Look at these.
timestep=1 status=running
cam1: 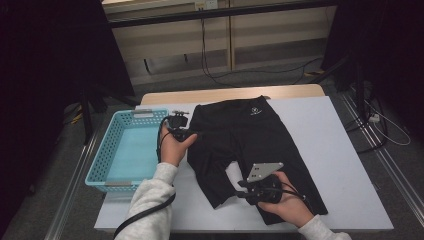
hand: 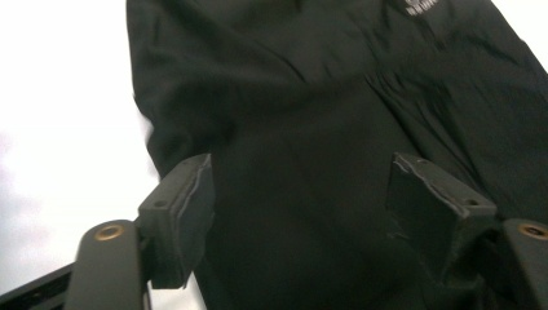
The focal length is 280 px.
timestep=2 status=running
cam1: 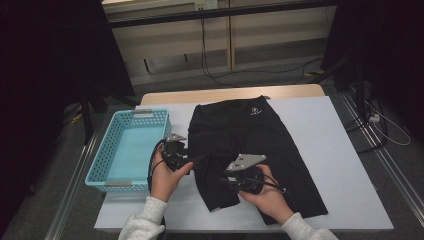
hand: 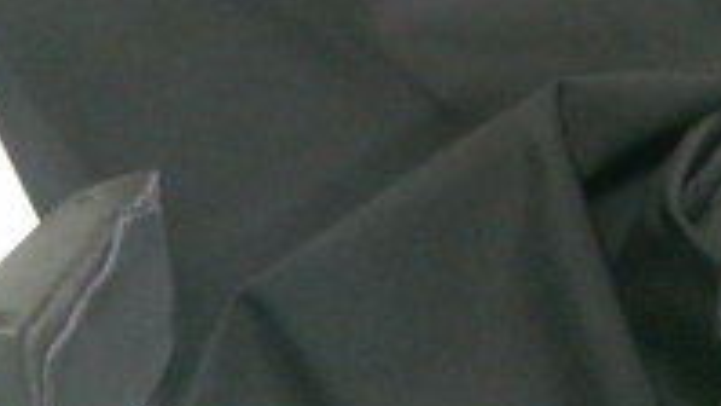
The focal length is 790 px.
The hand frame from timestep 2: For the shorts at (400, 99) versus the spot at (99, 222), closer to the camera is the spot at (99, 222).
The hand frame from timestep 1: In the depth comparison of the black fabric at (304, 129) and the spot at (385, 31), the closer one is the black fabric at (304, 129).
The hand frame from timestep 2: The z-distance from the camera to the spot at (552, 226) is 16.0 centimeters.
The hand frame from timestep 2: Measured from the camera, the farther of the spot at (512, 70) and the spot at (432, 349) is the spot at (512, 70).
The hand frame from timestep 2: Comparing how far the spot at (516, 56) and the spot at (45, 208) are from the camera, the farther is the spot at (516, 56).
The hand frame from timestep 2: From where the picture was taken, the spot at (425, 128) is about 17.1 centimeters away.
